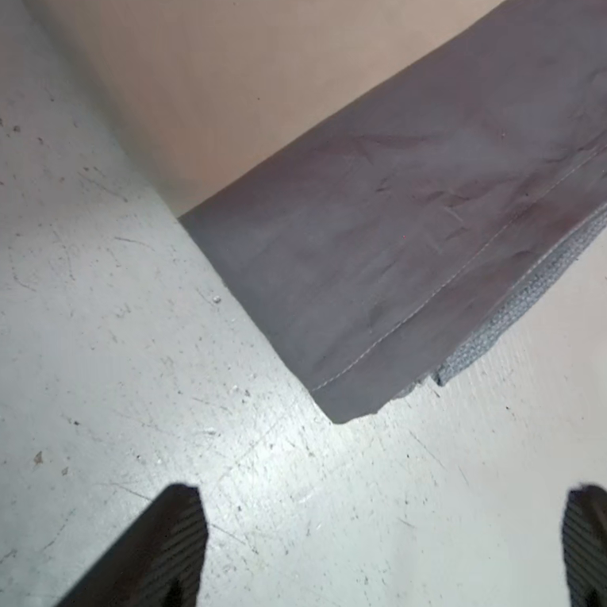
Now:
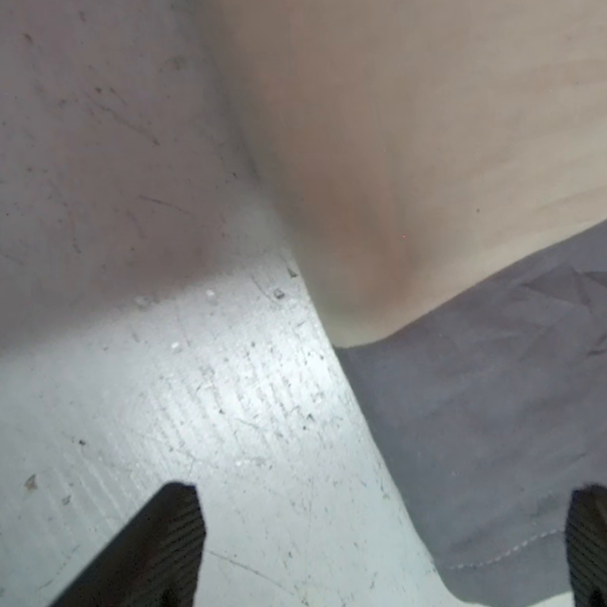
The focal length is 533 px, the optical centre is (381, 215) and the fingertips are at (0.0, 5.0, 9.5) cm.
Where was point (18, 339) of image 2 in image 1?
[30, 345]
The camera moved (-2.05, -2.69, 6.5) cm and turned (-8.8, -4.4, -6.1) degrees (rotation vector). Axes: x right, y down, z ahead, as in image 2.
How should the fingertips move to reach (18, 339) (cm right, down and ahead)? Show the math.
Match in image 1: (30, 345)
Lens distortion: small
With the camera's turn undone = (30, 345) rotated by (8.8, 4.4, 6.1) degrees = (85, 224)
Disparity in y = 224 − 339 = -115 px
Pixels from centre = 224 − 215 = 9 px
Depth = (focal length × move down − pixels from centre × move ahead) ÷ disparity = (533 × (-2.69) − 9 × 6.5) ÷ (-115) = (-1433.77 − 58.5) ÷ (-115) = -1492.27 ÷ (-115) = 13.0 cm
Right of the camera ≈ -8.9 cm
Down from the camera ≈ 2.8 cm
From the fingertips = (right, down, depth) − fingertips = (-8.9, 2.8, 13.0) − (0.0, 5.0, 9.5) = (-8.9, -2.2, 3.5) cm
Is that point where the fingertips would close? no
